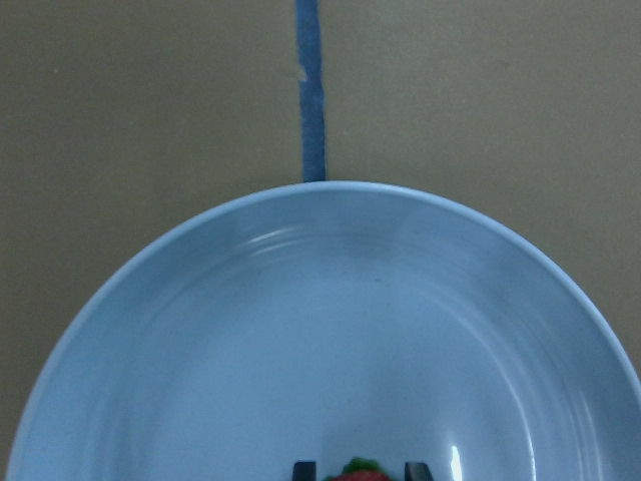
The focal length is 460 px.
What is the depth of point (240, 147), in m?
0.181
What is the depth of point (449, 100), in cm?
18.9
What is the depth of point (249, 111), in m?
0.183
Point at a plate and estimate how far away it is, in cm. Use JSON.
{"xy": [328, 323], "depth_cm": 17.1}
